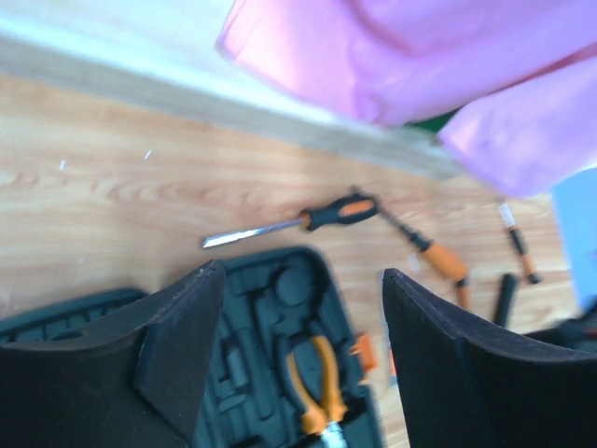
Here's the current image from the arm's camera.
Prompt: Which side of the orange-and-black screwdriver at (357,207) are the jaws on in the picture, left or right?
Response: Left.

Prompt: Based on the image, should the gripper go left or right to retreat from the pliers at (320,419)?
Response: Left.

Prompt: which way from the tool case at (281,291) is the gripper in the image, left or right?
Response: Right.

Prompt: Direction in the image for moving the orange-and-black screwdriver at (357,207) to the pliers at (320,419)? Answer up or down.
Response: Down.

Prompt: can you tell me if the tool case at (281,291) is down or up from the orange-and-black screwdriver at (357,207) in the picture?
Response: Down.

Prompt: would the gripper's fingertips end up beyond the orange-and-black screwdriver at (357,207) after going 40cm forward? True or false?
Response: True.

